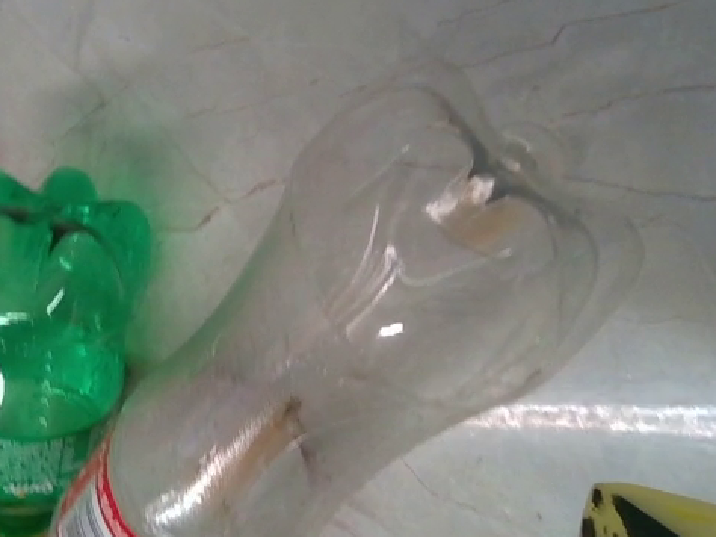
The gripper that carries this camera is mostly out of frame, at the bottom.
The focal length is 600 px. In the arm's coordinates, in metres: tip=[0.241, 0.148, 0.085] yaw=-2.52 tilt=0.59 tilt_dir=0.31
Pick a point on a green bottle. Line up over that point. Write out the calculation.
Green bottle: pixel (38, 271)
Where the gripper would land: (441, 357)
Error right in the image ~ -0.098 m
Error up in the image ~ 0.021 m
Image right, in the arm's axes = (cos(yaw), sin(yaw)) = (cos(-2.52), sin(-2.52)) = (-0.813, -0.582)
Image up, in the arm's axes = (-sin(yaw), cos(yaw)) = (0.582, -0.813)
Move = error right * image right + error up * image up = -0.098 * (-0.813, -0.582) + 0.021 * (0.582, -0.813) = (0.092, 0.040) m
Target = tip + move = (0.241, 0.148) + (0.092, 0.040) = (0.333, 0.188) m
Distance to move = sqrt(0.092**2 + 0.040**2) = 0.100 m
Lined up already (within 0.02 m)? 0.100 >= 0.02, so no
